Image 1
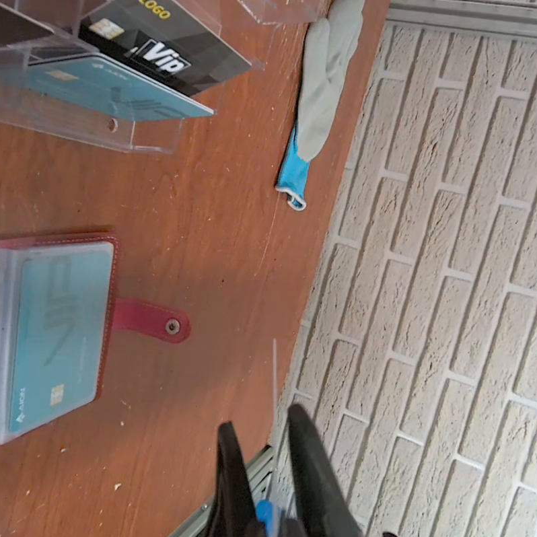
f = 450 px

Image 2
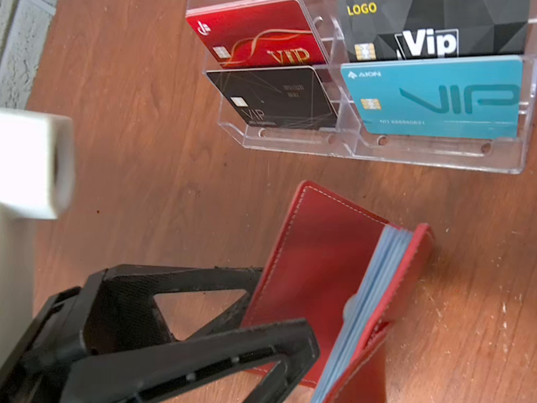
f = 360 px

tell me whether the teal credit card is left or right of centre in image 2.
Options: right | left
right
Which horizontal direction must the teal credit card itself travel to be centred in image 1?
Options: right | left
right
